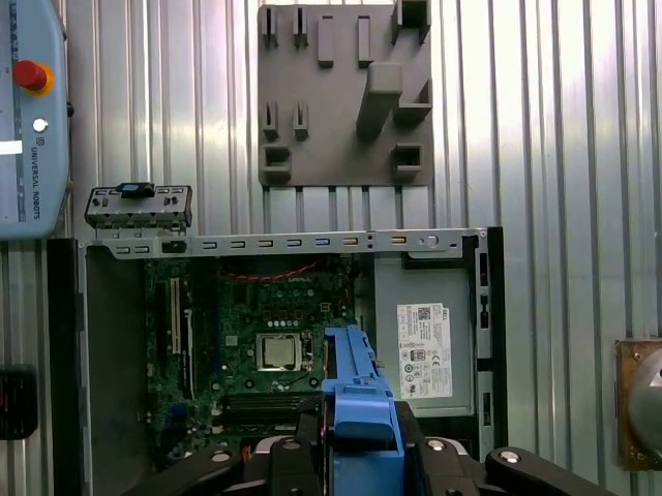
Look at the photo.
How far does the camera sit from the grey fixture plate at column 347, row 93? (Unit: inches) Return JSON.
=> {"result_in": 19.0}
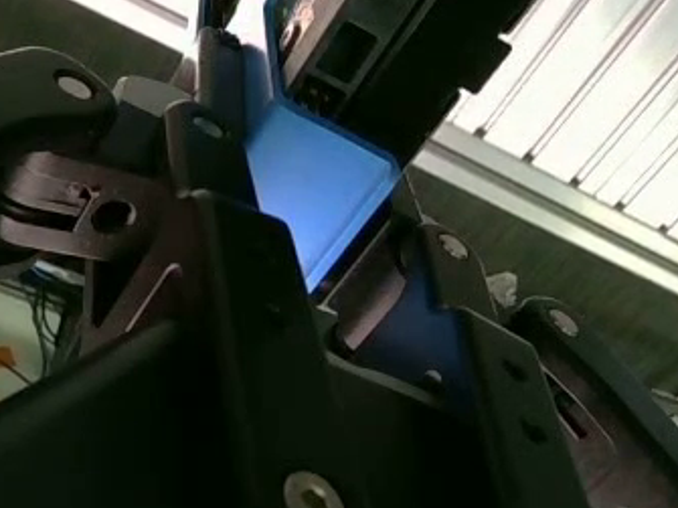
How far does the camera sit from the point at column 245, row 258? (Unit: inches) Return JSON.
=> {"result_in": 3.6}
